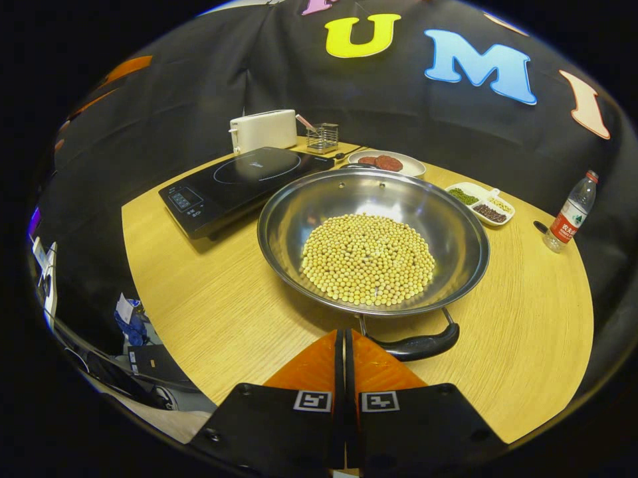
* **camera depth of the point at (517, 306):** 7 inches
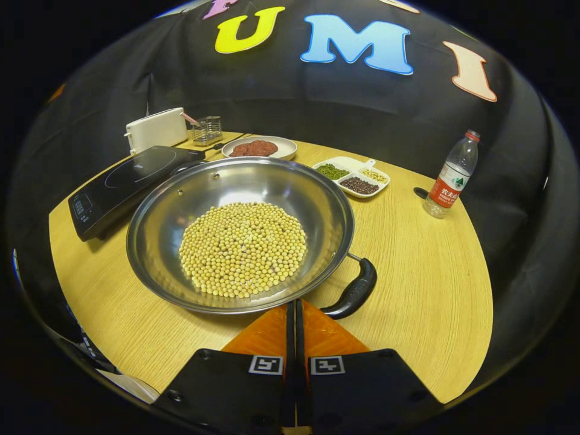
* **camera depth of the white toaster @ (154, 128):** 18 inches
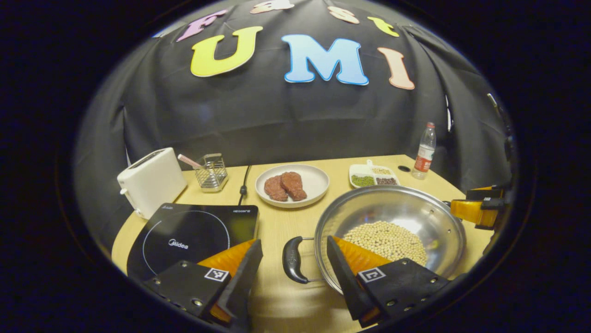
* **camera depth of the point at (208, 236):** 8 inches
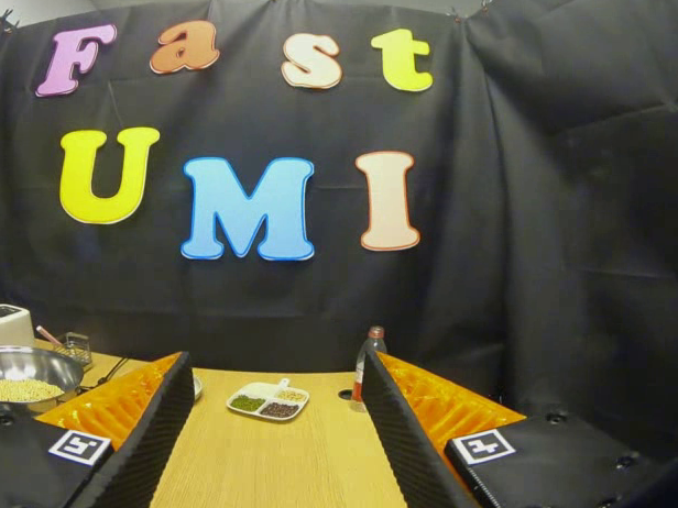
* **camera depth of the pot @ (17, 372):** 18 inches
